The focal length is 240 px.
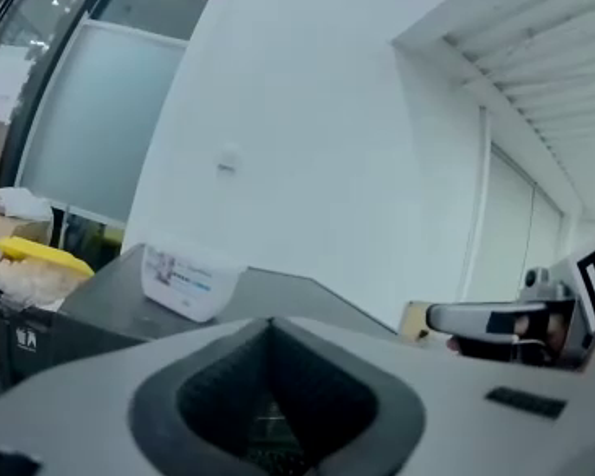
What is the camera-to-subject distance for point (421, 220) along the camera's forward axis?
1.557 m

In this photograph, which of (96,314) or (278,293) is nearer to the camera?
(96,314)

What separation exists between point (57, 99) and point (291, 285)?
1.746 meters

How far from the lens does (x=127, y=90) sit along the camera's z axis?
1089 millimetres

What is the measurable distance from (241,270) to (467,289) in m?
2.101

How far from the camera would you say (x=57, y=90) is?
920 millimetres

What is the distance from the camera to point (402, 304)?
1592 mm

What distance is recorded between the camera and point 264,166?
44.64 inches

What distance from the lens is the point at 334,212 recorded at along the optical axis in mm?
1302

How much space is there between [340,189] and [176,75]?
1012mm

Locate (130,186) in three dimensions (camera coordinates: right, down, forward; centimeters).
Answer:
(-95.2, -27.9, 119.1)

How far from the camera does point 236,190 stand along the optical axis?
1.106 metres

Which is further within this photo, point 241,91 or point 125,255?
point 241,91

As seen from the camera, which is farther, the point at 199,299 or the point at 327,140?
the point at 327,140

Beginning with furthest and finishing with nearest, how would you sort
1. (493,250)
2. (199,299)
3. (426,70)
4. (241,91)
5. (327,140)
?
(493,250) > (426,70) > (327,140) > (241,91) > (199,299)

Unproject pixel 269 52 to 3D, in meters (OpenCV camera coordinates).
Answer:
(-0.127, -0.957, 1.048)

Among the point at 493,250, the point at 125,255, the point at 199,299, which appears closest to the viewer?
the point at 199,299

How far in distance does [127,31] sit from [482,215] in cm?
296.6

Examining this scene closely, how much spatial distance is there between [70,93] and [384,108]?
6.449 ft

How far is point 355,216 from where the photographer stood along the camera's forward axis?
1.355 meters

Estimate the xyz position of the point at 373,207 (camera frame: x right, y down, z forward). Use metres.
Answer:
(0.436, -0.171, 1.391)

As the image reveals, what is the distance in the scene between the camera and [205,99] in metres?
0.984

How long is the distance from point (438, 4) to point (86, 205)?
2354 mm
